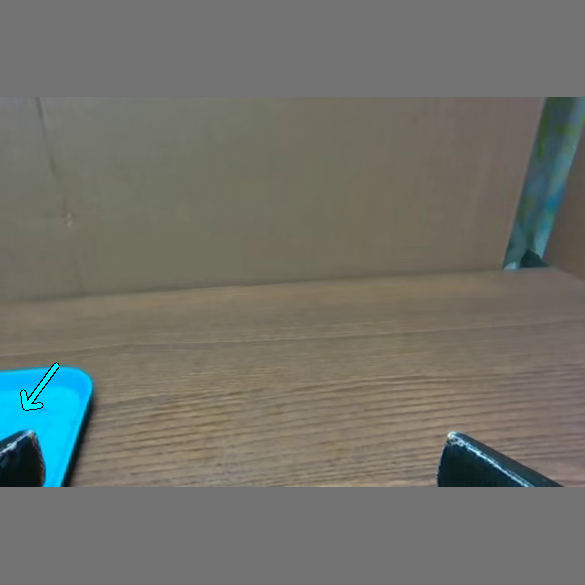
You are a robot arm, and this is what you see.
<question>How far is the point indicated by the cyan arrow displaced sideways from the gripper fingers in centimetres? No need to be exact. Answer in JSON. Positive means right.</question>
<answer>{"right_cm": -20}</answer>
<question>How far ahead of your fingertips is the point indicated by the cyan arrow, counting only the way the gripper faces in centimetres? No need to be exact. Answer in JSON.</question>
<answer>{"value_cm": 24}</answer>
